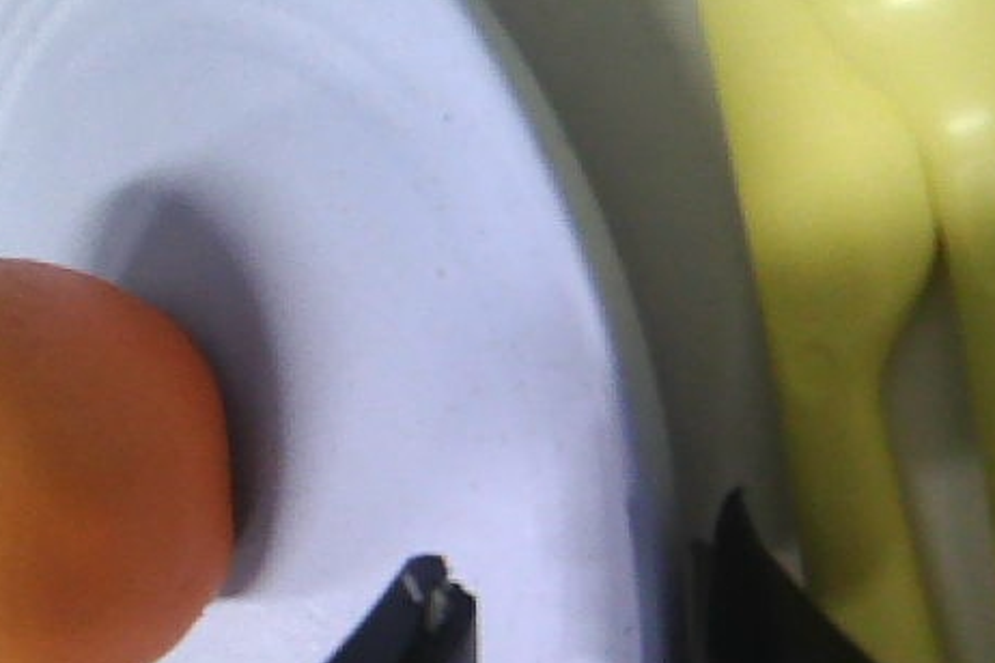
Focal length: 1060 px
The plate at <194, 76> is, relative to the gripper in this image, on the left.
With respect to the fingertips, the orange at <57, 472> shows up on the left side of the frame.
